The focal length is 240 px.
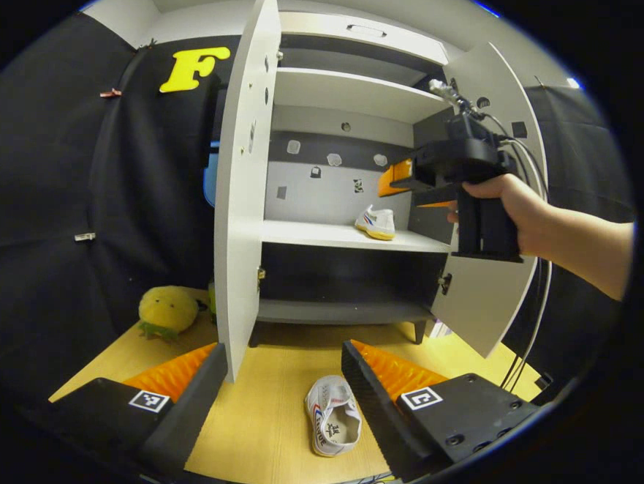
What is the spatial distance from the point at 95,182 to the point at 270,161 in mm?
732

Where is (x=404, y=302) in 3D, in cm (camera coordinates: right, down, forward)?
(23.6, 19.0, 60.8)

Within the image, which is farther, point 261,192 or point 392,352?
point 392,352

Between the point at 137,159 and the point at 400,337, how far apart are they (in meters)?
1.164

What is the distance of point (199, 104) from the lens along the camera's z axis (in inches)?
25.95

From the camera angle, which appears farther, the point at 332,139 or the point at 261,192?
the point at 332,139

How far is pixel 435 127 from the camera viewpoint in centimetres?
57.2

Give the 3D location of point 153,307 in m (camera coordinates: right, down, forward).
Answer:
(-0.419, 0.196, 0.461)

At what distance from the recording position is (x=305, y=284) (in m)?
0.675

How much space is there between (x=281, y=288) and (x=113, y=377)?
0.518 metres

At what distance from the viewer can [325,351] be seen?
1.787ft

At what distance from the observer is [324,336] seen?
2.004 ft

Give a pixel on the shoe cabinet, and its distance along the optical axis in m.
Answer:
(351, 91), 0.511 m

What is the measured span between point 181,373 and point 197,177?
2.672 feet

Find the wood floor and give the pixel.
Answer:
(267,417)

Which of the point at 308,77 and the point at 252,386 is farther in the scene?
the point at 308,77

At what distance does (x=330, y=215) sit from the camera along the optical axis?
753 millimetres

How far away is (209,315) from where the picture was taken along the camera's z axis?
2.010 ft

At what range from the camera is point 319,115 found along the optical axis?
66.7 centimetres
